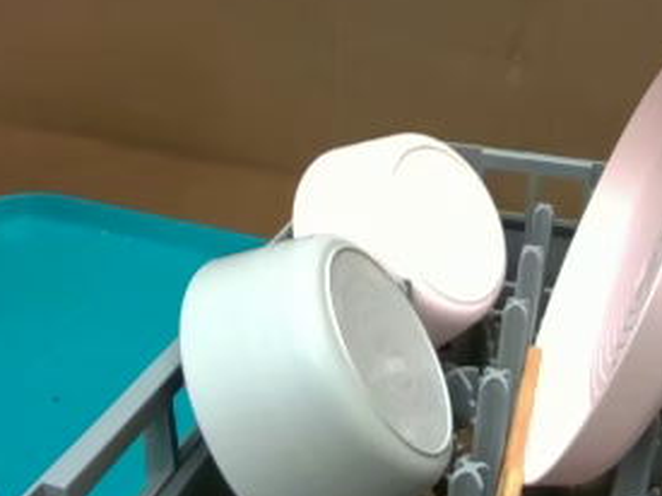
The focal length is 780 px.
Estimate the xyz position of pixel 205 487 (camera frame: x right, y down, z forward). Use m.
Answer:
(-0.047, 0.090, 0.299)

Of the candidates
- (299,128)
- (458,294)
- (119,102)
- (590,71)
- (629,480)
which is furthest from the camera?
(119,102)

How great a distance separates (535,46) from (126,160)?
0.394m

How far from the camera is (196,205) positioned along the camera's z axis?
653 millimetres

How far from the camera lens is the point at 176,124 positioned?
0.755 meters

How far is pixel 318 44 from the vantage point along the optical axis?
653 millimetres

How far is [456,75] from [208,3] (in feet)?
0.762

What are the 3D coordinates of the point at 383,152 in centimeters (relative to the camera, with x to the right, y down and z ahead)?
(2.7, -4.8, 39.1)

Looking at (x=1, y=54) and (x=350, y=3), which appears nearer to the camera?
(x=350, y=3)

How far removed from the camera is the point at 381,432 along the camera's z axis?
24.7 cm

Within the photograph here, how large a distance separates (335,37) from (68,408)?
0.374 metres

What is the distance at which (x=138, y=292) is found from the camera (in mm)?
516

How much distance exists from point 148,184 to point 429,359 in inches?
17.35

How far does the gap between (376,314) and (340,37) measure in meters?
0.406

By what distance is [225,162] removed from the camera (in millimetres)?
744

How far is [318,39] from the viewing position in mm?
651

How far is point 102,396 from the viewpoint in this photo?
0.416 m

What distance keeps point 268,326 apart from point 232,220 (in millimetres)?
378

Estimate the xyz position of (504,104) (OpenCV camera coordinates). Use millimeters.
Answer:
(136, -112, 604)

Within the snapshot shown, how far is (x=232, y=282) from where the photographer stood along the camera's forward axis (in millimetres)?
269

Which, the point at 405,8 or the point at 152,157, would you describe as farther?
the point at 152,157

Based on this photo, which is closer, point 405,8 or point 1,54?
point 405,8

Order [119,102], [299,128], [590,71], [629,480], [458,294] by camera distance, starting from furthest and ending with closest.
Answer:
[119,102] > [299,128] > [590,71] > [458,294] > [629,480]
